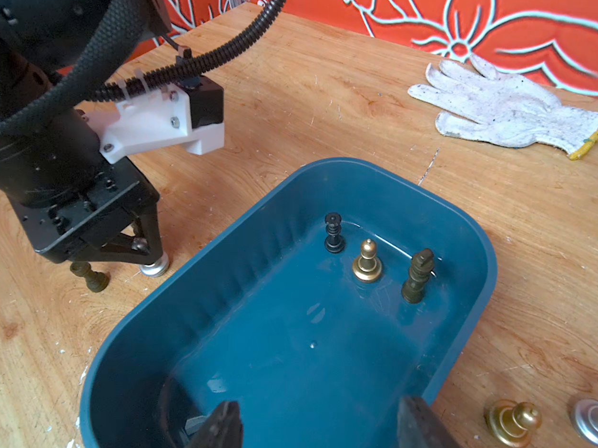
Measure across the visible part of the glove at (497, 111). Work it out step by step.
Real span ≈ 20.5 cm
Opposite edges: (427, 81), (587, 151)
Span in pixels = √((587 − 427)² + (151 − 81)²) = 175 px
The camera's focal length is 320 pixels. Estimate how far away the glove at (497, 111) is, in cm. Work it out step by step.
Depth = focal length × real span ÷ span in pixels = 320 × 20.5 ÷ 175 = 37.5 cm
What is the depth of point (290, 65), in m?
0.521
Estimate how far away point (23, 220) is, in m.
0.184
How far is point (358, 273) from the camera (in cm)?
27.4
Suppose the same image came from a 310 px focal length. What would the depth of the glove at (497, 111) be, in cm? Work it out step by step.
Depth = focal length × real span ÷ span in pixels = 310 × 20.5 ÷ 175 = 36.3 cm
